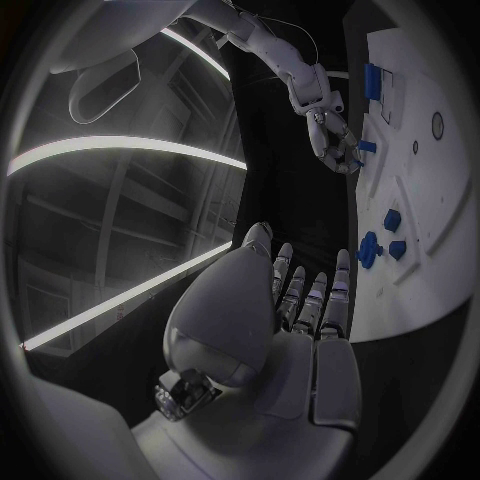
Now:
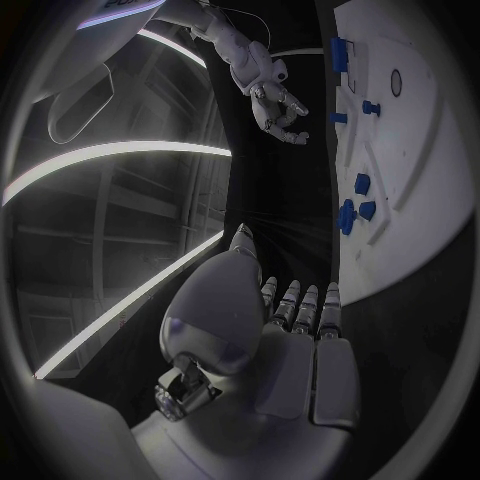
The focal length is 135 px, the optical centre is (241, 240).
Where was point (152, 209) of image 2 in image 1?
[163, 209]
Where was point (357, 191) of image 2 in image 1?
[386, 227]
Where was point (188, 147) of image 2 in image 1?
[205, 154]
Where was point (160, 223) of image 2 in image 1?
[169, 224]
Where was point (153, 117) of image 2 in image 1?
[173, 119]
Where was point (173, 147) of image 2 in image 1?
[190, 152]
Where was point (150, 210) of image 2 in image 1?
[161, 209]
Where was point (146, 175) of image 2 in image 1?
[161, 174]
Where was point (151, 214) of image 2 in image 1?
[161, 214]
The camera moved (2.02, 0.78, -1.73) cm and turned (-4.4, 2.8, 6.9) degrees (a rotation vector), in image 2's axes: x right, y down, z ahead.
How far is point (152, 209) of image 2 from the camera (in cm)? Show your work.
In image 1: (163, 209)
Lens distortion: too large to triangulate
Estimated depth ≈ 198.3 cm
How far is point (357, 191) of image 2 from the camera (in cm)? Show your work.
In image 1: (386, 227)
Lens distortion: too large to triangulate
Estimated depth ≈ 12.8 cm
